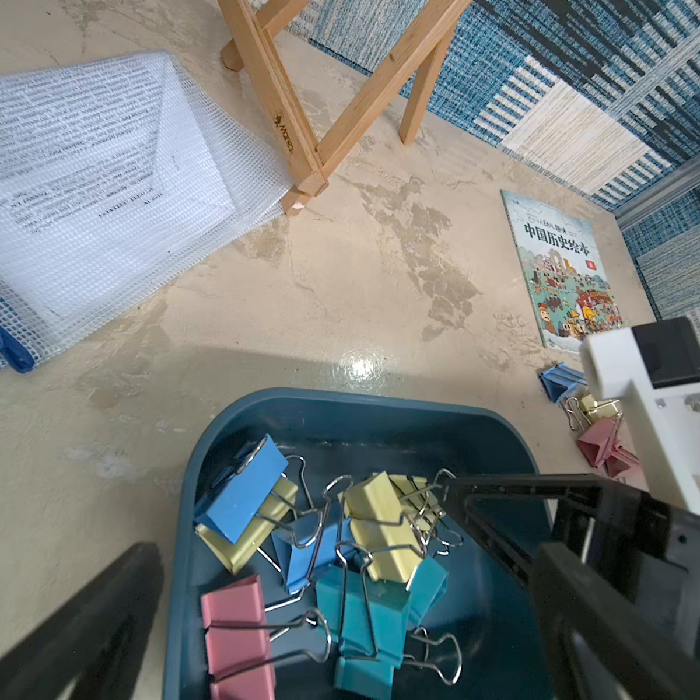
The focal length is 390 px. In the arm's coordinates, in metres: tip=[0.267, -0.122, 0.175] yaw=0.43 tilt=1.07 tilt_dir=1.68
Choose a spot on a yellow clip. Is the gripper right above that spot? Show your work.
Yellow clip: pixel (371, 499)
Spot straight below the gripper: (208, 569)
Offset right in the image ≈ 0.079 m
Offset up in the image ≈ 0.034 m
Image right, in the arm's axes = (cos(yaw), sin(yaw)) = (cos(0.43), sin(0.43)) = (0.909, 0.417)
Image up, in the arm's axes = (-sin(yaw), cos(yaw)) = (-0.417, 0.909)
Move = offset right × image right + offset up × image up = 0.079 × (0.909, 0.417) + 0.034 × (-0.417, 0.909) = (0.058, 0.064) m
Goal = tip + move = (0.267, -0.122) + (0.058, 0.064) = (0.325, -0.058) m
Distance to move = √(0.058² + 0.064²) = 0.086 m
Lined up (within 0.02 m)? 0.086 ≥ 0.02, so no
